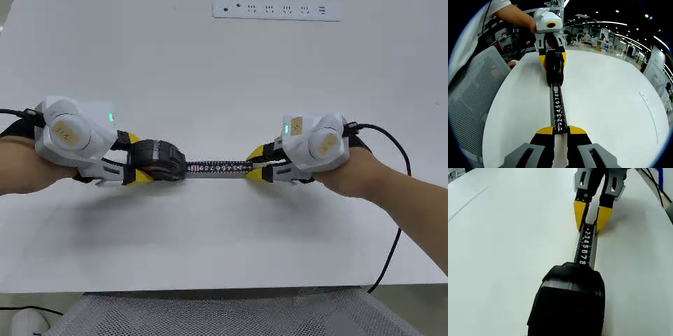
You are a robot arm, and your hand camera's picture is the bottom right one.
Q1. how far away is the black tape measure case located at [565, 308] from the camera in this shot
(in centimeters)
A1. 7.2 cm, roughly.

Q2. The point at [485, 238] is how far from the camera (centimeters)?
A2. The point at [485, 238] sits about 25.7 cm away.

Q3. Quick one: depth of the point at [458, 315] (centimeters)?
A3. I'd say 15.3 cm.

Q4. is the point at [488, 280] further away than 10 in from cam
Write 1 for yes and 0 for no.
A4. 0

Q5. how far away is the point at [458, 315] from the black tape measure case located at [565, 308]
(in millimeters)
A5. Looks like 172 mm.

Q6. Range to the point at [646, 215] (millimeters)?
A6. I'd say 292 mm.

